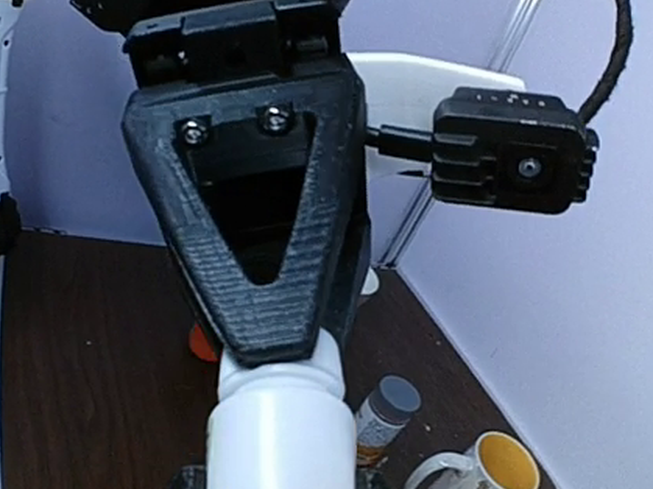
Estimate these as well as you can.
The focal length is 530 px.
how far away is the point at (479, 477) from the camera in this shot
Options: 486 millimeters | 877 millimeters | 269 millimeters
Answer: 486 millimeters
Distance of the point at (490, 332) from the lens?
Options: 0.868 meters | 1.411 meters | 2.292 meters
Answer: 0.868 meters
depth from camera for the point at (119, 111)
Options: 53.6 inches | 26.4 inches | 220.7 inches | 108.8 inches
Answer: 26.4 inches
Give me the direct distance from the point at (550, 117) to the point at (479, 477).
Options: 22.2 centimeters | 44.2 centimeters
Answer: 44.2 centimeters
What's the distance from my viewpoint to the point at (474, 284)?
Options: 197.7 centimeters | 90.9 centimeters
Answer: 90.9 centimeters
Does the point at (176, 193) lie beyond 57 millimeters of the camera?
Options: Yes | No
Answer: Yes
